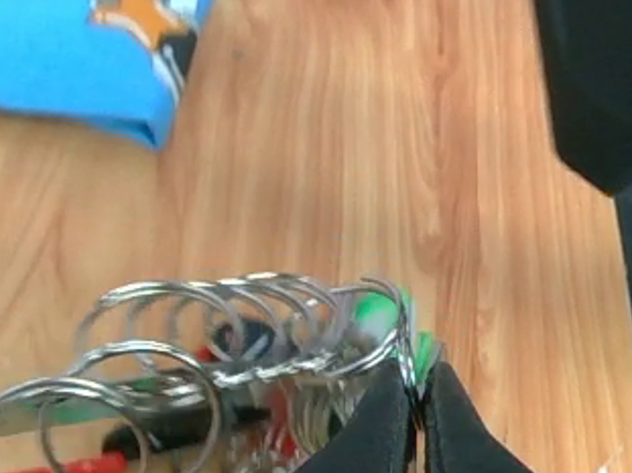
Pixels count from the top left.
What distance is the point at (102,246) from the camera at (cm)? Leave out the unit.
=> 25.8
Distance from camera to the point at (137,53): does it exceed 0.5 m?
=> No.
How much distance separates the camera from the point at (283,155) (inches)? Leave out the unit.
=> 11.8
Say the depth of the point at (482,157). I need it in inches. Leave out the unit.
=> 12.8
